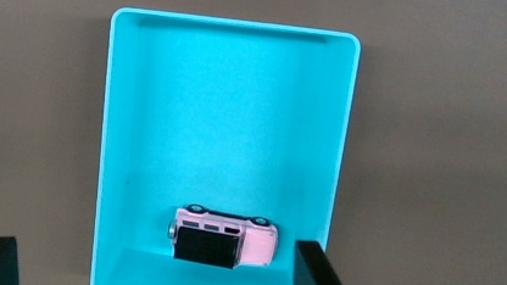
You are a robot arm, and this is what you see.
### In the direction the gripper is pointing, how far off is the pink jeep toy near 213,238? Roughly is fine.
35cm

### Does the pink jeep toy near 213,238 lie on the left-hand or right-hand side of the gripper?
right

